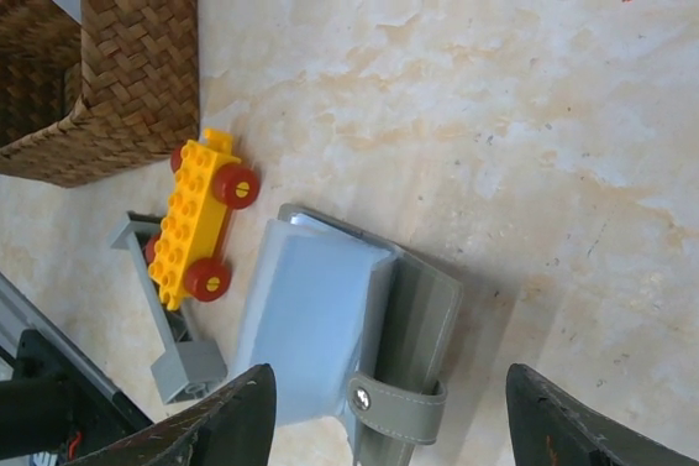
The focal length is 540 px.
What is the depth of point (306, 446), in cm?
31.7
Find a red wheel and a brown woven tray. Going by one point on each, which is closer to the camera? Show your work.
Red wheel: pixel (206, 278), depth ≈ 34.1 cm
Brown woven tray: pixel (57, 64), depth ≈ 46.6 cm
Comparison: 34.1 < 46.6
Answer: red wheel
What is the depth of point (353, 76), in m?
0.30
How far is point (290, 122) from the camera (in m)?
0.33
